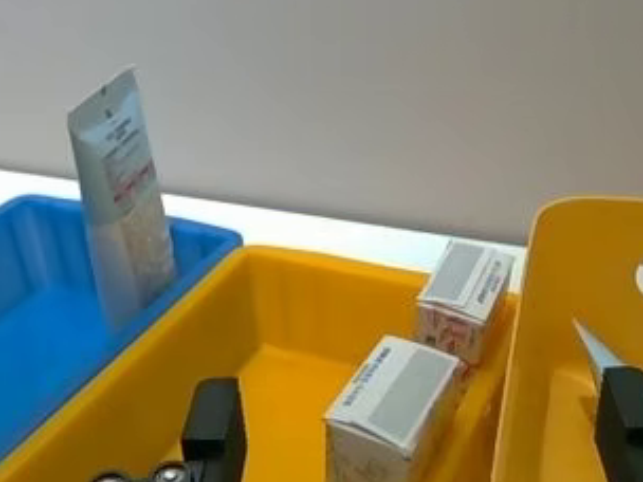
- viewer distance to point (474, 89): 60 cm
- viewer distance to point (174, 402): 43 cm
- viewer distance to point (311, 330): 49 cm
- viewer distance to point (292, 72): 65 cm
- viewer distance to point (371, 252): 64 cm
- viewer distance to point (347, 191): 68 cm
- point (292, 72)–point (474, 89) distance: 14 cm
